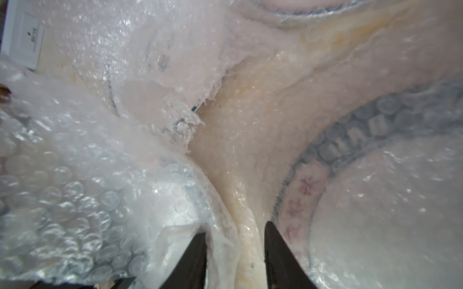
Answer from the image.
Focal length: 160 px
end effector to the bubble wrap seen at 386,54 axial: 5.9 cm
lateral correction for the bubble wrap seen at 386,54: 10.2 cm to the right
